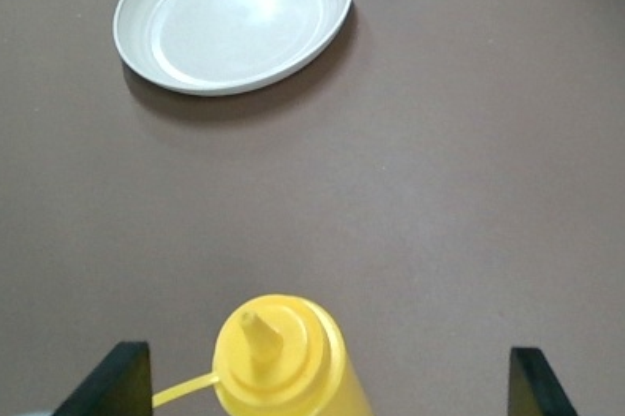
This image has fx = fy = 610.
### As seen in the picture, which way should the gripper move horizontally to make room between itself and the cream-white plate seen at x=233, y=8? Return JSON.
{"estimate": "right"}

### Assuming the yellow squeeze bottle stays put, should the cream-white plate seen at x=233, y=8 be carried down or up in the picture to reach it? Return JSON.
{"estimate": "down"}

### If someone dragged the cream-white plate seen at x=233, y=8 to the yellow squeeze bottle, would that drag bring the object closer to the camera or farther from it? Return JSON.
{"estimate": "closer"}

### If the gripper were moved to the right, would it end up farther from the yellow squeeze bottle? Return JSON.
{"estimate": true}

